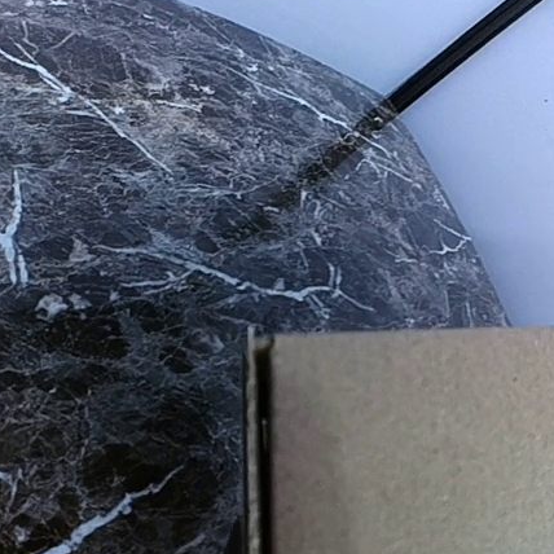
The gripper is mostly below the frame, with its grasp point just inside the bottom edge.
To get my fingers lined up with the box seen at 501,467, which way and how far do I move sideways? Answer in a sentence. Centering the tool tip on the box seen at 501,467 calls for a sideways translation of 2.7 cm to the right.
